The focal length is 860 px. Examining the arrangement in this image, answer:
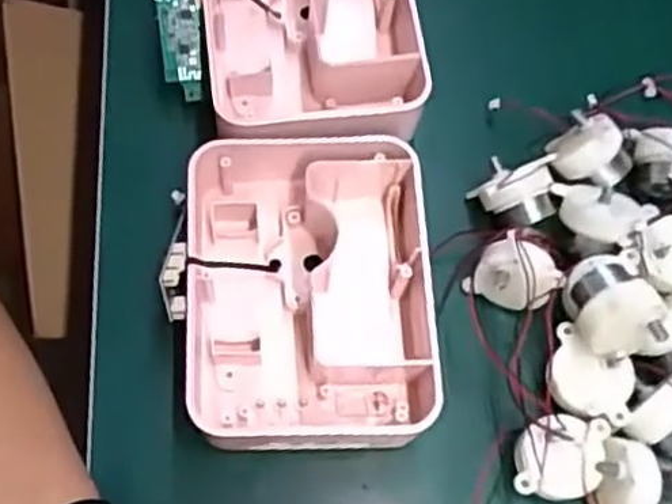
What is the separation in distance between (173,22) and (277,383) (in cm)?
17.9

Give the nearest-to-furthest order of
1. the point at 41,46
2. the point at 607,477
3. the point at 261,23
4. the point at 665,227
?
1. the point at 607,477
2. the point at 665,227
3. the point at 261,23
4. the point at 41,46

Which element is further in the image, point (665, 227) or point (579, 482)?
point (665, 227)

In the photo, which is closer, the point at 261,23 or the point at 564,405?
the point at 564,405

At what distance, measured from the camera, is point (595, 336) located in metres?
0.347

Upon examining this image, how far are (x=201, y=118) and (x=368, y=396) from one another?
16.0cm

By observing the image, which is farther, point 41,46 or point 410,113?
point 41,46

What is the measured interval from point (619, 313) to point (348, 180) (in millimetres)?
121

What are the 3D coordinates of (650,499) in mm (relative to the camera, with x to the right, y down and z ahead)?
(119, 94, 341)

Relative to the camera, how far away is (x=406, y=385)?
0.369m

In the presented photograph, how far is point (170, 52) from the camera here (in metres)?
0.406

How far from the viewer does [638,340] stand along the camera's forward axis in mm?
361

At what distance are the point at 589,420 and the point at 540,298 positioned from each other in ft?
0.171

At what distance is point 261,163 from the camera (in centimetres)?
38.2

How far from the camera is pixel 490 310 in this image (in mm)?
394

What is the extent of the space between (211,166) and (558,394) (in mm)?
176

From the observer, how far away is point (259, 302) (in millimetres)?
372

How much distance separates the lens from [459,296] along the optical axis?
1.316 ft

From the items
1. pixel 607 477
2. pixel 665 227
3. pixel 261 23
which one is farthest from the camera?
pixel 261 23

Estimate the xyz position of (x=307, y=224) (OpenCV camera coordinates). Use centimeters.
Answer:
(-1.4, -1.2, 38.7)

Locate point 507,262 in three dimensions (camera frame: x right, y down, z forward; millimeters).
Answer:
(71, 5, 371)

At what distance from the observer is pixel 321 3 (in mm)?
410

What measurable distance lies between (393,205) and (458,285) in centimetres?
4.9
